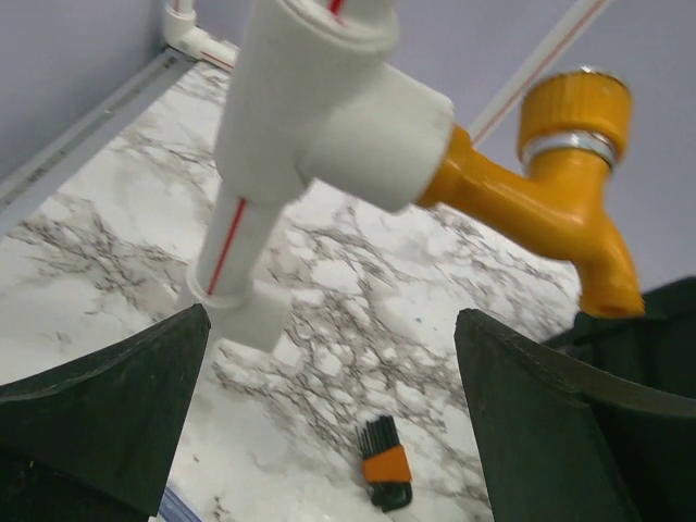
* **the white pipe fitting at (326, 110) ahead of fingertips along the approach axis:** 1.2 inches.
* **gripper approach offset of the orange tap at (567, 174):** 1.4 inches.
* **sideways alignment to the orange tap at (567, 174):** 3.1 inches right.
